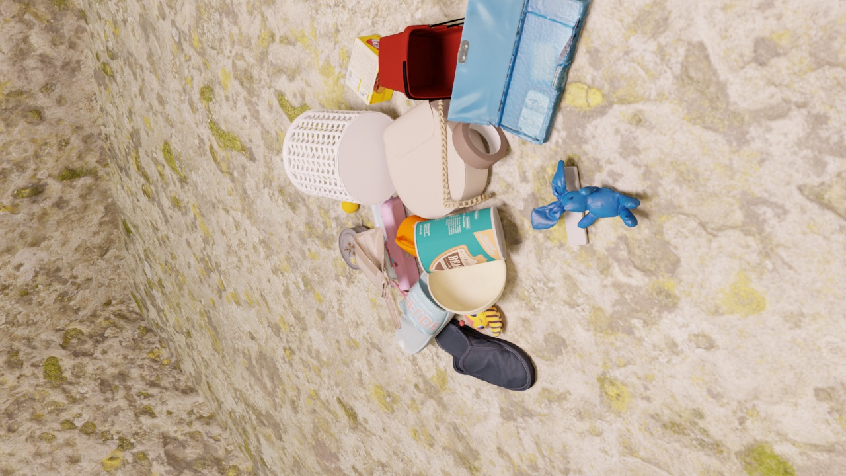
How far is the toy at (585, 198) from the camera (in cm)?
92.2
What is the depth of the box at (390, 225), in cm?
133.9
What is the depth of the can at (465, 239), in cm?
109.4
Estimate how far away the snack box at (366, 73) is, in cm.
119.5
